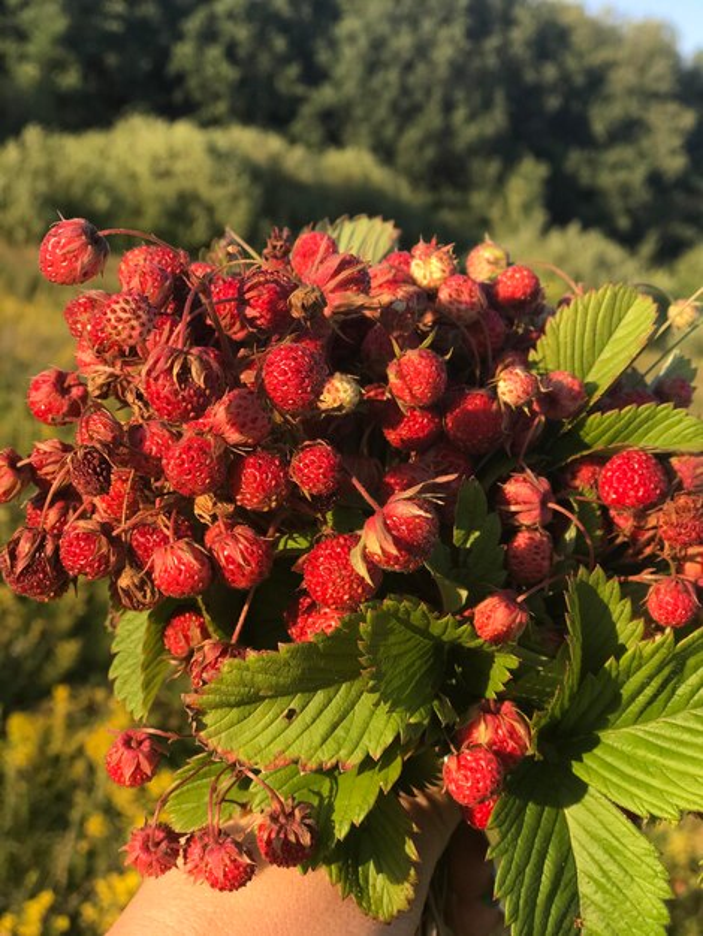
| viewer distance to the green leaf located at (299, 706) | 27 centimetres |
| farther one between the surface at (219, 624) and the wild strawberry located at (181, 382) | the surface at (219, 624) |
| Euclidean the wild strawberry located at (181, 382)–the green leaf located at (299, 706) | 7 centimetres |
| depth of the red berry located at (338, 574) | 26 centimetres |
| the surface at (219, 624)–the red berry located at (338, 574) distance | 4 centimetres |
